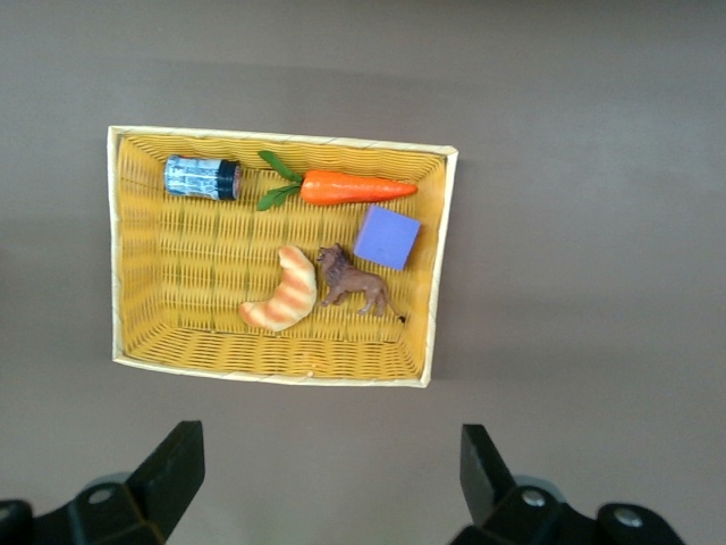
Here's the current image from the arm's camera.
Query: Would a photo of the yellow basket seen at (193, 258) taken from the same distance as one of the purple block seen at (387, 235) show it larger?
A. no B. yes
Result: B
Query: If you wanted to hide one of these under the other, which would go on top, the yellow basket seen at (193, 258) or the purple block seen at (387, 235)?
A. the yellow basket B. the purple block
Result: A
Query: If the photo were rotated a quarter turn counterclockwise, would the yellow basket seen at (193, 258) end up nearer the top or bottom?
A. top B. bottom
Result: B
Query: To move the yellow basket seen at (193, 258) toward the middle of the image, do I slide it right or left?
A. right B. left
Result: A
